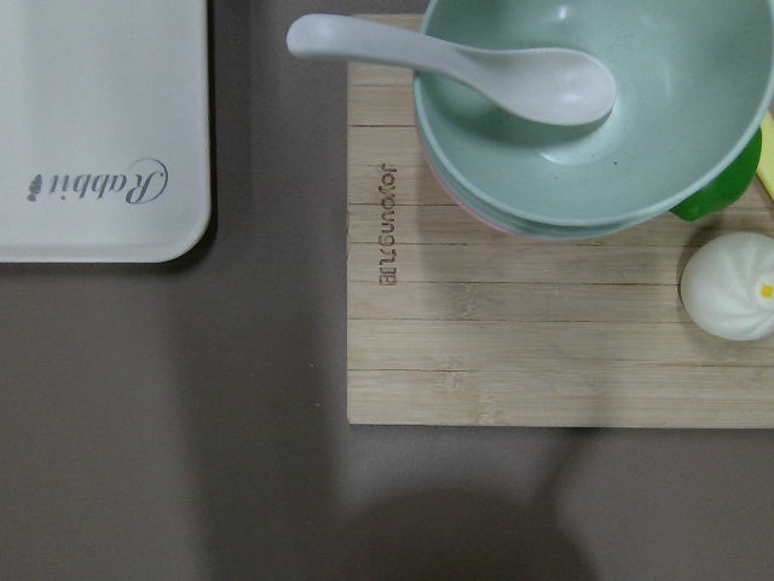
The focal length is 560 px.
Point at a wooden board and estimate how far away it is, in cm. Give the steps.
Location: (485, 351)
Edges: (347, 245), (700, 245)
Span in the image = 700 - 347 = 353 px
Real span ≈ 20.7 cm
Depth = focal length · real span / span in the image = 560 · 20.7 / 353 = 32.8 cm
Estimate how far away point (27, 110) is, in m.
0.342
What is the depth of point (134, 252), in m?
0.342
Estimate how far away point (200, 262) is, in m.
0.345
